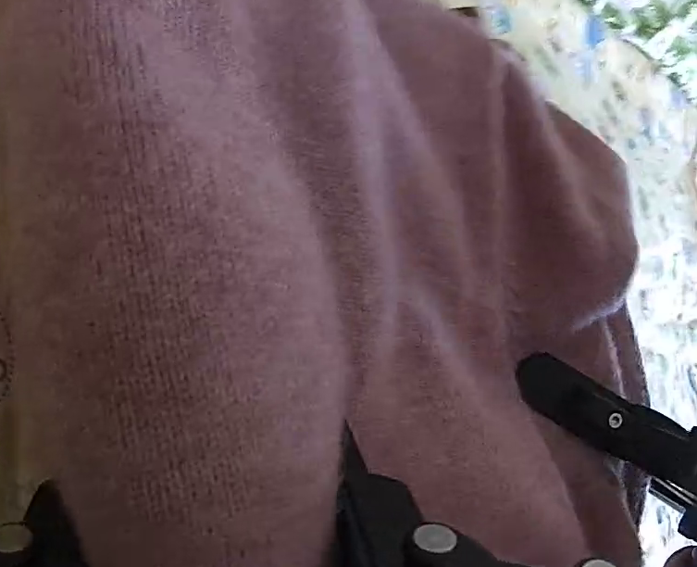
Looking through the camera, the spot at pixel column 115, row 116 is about eighty-four millimetres away.
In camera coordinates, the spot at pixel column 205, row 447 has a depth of eighty millimetres.
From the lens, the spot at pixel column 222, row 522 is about seventy-eight millimetres away.
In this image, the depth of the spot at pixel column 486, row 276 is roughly one hundred eighty-eight millimetres.
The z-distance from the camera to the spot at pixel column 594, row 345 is two hundred two millimetres.
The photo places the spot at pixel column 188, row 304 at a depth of eighty-three millimetres.
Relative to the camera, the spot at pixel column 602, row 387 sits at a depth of one hundred eighty-two millimetres.
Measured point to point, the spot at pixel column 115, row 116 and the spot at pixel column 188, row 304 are thirty-three millimetres apart.
